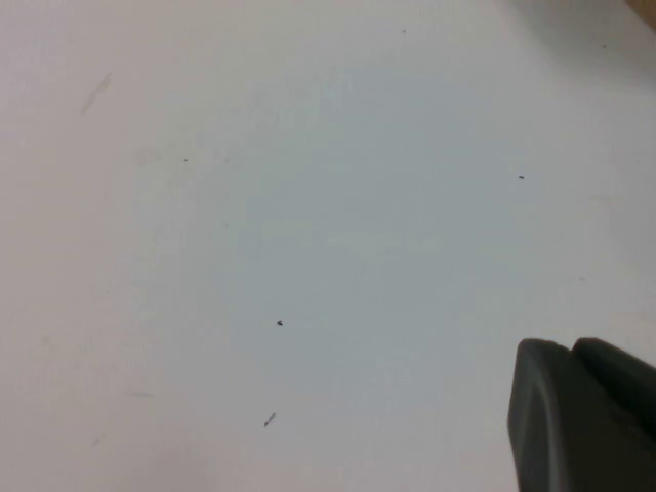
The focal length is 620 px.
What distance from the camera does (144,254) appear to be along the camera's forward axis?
0.363m

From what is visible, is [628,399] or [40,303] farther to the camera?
[40,303]

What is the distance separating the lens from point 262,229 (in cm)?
36.9

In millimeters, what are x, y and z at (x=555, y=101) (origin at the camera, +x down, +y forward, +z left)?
(-103, 421, -156)

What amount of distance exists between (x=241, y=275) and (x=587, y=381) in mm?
274

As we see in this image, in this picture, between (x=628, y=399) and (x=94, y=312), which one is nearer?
(x=628, y=399)

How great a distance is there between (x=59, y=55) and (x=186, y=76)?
95mm

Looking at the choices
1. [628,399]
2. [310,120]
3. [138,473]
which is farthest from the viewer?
[310,120]

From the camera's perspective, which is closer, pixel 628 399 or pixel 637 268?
pixel 628 399

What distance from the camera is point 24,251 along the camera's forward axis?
36.8 centimetres

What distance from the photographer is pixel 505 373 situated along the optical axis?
29.1cm

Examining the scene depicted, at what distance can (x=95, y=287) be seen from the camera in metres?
0.354

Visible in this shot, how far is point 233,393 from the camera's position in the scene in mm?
315

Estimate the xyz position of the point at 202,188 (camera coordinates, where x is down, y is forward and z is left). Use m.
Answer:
(-0.041, 0.385, 0.076)

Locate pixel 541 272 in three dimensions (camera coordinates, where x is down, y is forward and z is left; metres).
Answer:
(0.010, 0.346, -0.121)

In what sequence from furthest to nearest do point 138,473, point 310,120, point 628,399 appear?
point 310,120 > point 138,473 > point 628,399

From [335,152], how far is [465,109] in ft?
0.312

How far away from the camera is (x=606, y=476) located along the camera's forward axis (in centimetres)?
7.0

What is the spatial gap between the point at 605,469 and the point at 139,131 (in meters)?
0.386

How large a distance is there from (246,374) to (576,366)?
24.0cm

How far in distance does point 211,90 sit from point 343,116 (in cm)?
9.3

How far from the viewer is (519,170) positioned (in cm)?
38.9

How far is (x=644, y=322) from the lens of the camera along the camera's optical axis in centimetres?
32.6
